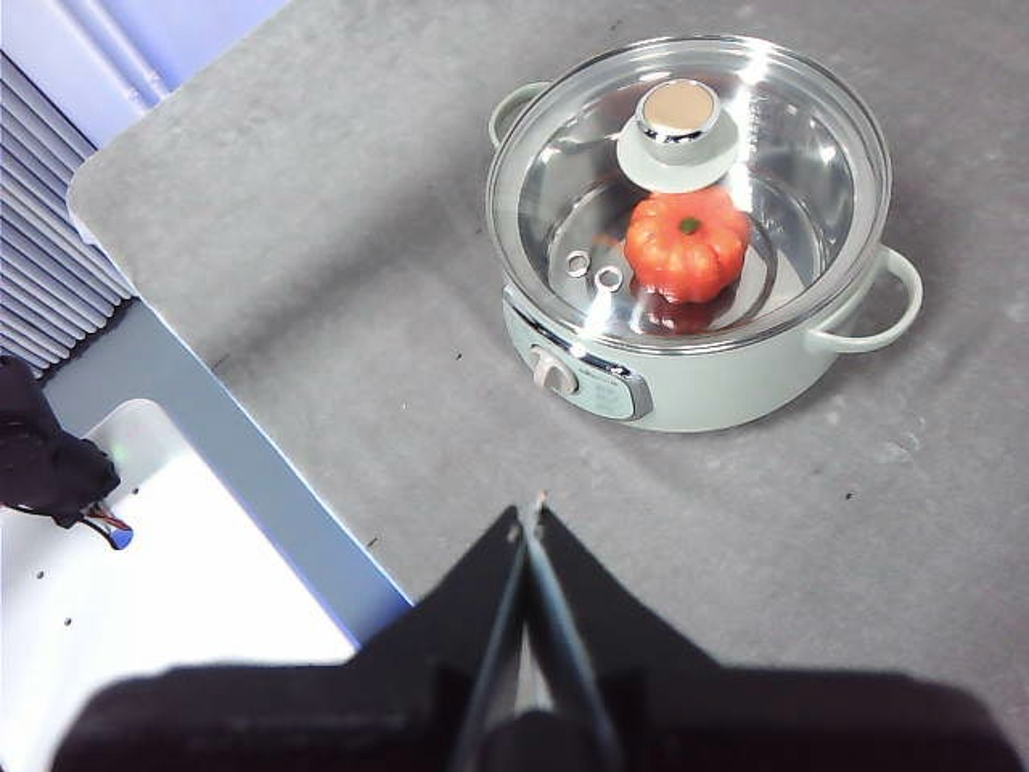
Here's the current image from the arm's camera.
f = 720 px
Depth to the lid seen at (555, 192), please. I need it in metres. Format: JSON
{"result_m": 0.530}
Please work out how wide the pot seen at (692, 386) is. I need it in metres. Format: JSON
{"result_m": 0.229}
need width of the lid seen at (555, 192)
I need it in metres. Format: JSON
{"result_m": 0.240}
Based on this photo, what's the distance between the orange pumpkin seen at (688, 245) and the lid seen at (555, 192), in metres? Format: JSON
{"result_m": 0.117}
